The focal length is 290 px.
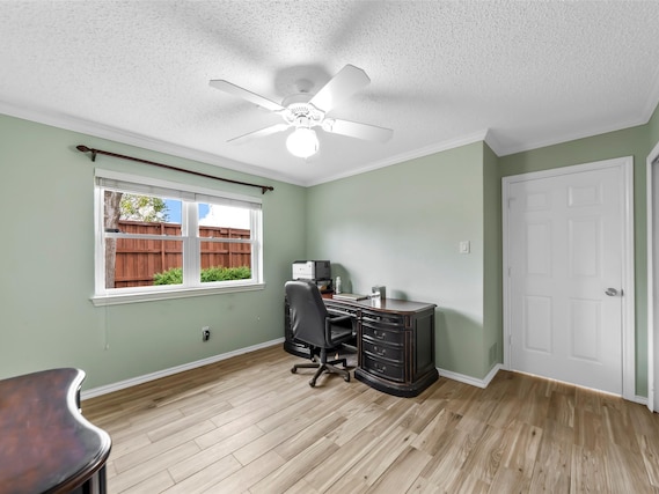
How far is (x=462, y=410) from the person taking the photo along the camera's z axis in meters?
2.37

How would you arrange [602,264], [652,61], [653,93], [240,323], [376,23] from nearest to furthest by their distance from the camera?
1. [376,23]
2. [652,61]
3. [653,93]
4. [602,264]
5. [240,323]

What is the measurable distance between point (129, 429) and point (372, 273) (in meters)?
2.74

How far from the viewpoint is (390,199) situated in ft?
11.3

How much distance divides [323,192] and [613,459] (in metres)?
3.66

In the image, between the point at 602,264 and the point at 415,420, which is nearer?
the point at 415,420

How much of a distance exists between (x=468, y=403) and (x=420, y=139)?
2429mm

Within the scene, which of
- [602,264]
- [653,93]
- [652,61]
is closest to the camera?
[652,61]

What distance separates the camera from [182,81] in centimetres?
183

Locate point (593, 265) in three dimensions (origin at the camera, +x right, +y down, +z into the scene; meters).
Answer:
(2.39, 0.17, 2.75)

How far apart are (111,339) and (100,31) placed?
7.85 ft

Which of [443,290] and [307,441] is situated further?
[443,290]

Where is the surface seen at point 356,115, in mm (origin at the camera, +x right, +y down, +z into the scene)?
(206, -1071, 2339)

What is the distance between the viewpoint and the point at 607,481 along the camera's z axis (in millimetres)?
1670

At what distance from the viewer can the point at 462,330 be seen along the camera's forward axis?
2.89 meters

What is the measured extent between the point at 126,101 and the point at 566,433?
3.95 metres

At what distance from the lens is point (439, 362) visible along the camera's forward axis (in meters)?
3.03

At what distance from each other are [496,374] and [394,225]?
187cm

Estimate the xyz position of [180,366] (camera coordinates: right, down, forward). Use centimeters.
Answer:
(-160, 127, 296)

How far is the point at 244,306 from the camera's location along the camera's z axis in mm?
3581

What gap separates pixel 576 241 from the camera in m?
2.82

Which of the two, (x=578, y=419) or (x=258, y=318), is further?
(x=258, y=318)

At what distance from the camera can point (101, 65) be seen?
164 centimetres
